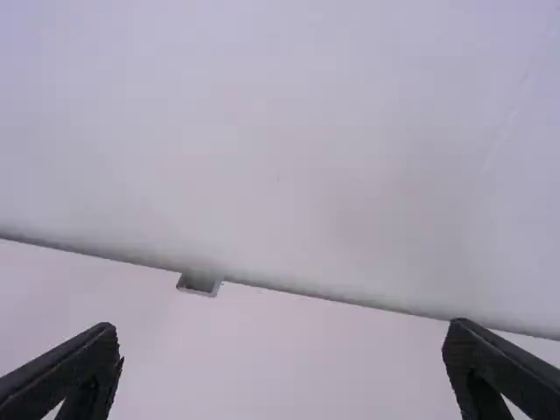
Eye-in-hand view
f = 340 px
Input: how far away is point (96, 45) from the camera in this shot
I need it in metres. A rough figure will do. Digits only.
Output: 0.34
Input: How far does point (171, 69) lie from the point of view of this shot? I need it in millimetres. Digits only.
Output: 339
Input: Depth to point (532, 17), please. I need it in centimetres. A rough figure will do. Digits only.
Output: 25
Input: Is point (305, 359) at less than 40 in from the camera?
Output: yep
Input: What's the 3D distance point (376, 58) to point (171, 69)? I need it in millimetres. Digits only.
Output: 197
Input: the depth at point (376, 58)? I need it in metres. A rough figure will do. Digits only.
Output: 0.29
